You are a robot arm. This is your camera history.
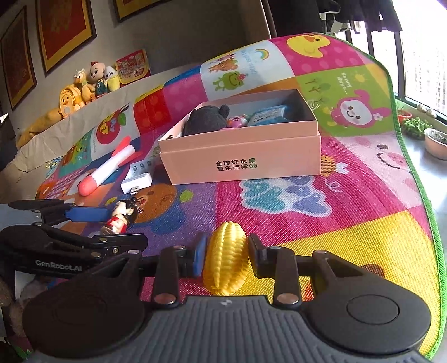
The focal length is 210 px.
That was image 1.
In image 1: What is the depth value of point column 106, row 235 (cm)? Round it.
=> Somewhere near 15 centimeters.
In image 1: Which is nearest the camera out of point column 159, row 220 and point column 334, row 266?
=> Point column 334, row 266 is nearer the lens.
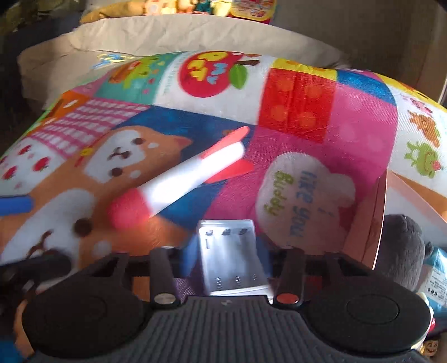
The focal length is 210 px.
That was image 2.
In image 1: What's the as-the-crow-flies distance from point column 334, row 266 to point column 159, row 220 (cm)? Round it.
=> Best guess: 20 centimeters.
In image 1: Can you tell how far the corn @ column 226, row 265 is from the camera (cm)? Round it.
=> Maybe 11 centimeters.
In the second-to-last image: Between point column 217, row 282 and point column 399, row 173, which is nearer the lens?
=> Point column 217, row 282 is nearer.
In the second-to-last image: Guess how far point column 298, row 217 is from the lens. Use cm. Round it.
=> It's roughly 19 centimeters from the lens.
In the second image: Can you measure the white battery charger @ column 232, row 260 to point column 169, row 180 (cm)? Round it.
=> About 9 centimeters, straight-line.
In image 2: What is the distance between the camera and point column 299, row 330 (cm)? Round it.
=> Roughly 5 centimeters.
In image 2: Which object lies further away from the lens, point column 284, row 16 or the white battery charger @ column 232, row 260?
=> Point column 284, row 16 is farther.
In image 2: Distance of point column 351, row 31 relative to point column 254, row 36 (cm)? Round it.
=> About 50 centimeters apart.
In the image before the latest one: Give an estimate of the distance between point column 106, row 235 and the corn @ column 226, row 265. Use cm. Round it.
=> Around 10 centimeters, point to point.
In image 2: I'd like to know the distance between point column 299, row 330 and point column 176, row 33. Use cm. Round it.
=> Approximately 123 centimeters.
